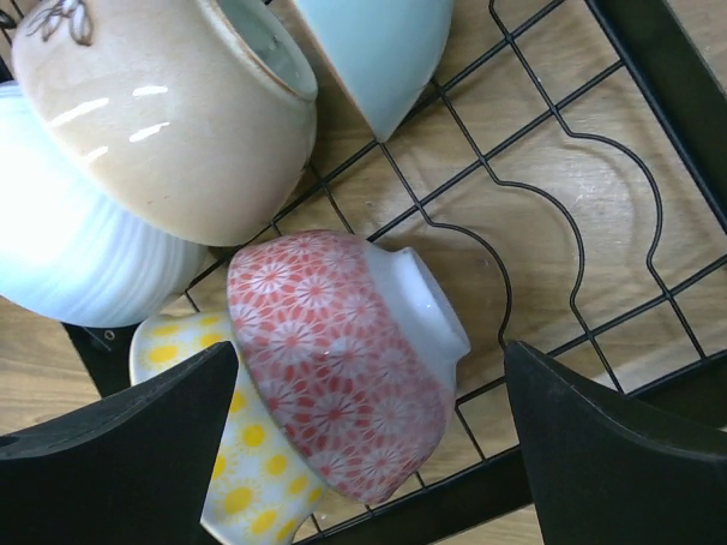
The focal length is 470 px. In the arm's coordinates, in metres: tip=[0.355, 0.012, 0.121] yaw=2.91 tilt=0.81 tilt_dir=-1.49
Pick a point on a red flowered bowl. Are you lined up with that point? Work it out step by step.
Red flowered bowl: at (353, 341)
Going straight down, the gripper lands at: (367, 353)
Offset right in the image: about -0.004 m
Offset up in the image: about 0.004 m
Image right, in the arm's axes = (cos(yaw), sin(yaw)) = (cos(2.91), sin(2.91)) = (-0.973, 0.230)
Image up, in the arm's axes = (-sin(yaw), cos(yaw)) = (-0.230, -0.973)
Move = offset right * image right + offset up * image up = -0.004 * (-0.973, 0.230) + 0.004 * (-0.230, -0.973) = (0.003, -0.005) m
Target = tip + move = (0.355, 0.012) + (0.003, -0.005) = (0.358, 0.007) m
Distance to move = sqrt(0.003^2 + (-0.005)^2) = 0.006 m
Lined up (within 0.02 m)? 0.006 < 0.02, so yes
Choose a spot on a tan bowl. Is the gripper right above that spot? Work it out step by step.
Tan bowl: at (180, 101)
Going straight down, the gripper lands at: (367, 353)
Offset right in the image: about -0.061 m
Offset up in the image: about 0.081 m
Image right, in the arm's axes = (cos(yaw), sin(yaw)) = (cos(2.91), sin(2.91)) = (-0.973, 0.230)
Image up, in the arm's axes = (-sin(yaw), cos(yaw)) = (-0.230, -0.973)
Move = offset right * image right + offset up * image up = -0.061 * (-0.973, 0.230) + 0.081 * (-0.230, -0.973) = (0.041, -0.093) m
Target = tip + move = (0.355, 0.012) + (0.041, -0.093) = (0.396, -0.081) m
Distance to move = sqrt(0.041^2 + (-0.093)^2) = 0.102 m
Lined up (within 0.02 m)? 0.102 >= 0.02, so no
